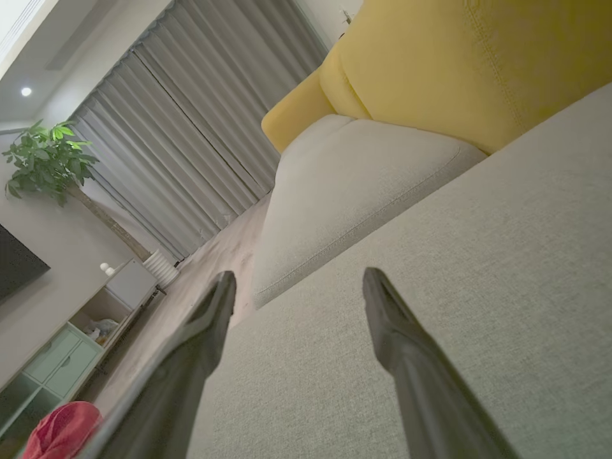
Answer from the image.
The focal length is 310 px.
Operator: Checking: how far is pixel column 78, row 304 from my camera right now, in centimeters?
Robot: 253.6 centimeters.
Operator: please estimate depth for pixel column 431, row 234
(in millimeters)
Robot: 341 millimeters.
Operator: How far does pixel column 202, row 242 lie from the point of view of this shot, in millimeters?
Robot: 4053 millimeters.
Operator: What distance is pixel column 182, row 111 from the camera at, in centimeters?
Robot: 352.0 centimeters.
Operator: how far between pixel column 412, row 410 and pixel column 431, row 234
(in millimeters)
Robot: 300 millimeters.
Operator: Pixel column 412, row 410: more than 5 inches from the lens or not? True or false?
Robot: False.
